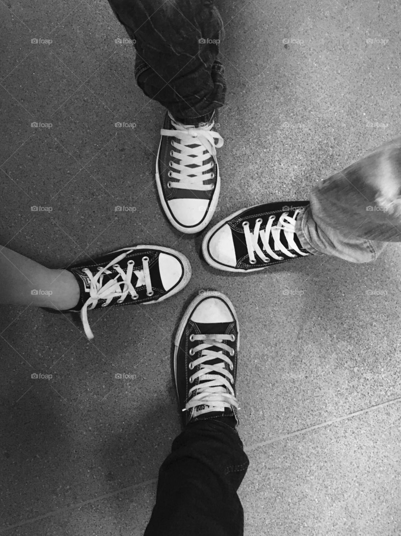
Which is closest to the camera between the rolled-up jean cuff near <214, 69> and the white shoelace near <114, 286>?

The rolled-up jean cuff.

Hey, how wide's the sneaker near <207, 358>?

101 mm.

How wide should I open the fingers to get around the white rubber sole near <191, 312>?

107 mm.

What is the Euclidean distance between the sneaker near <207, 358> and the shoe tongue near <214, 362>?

12 mm.

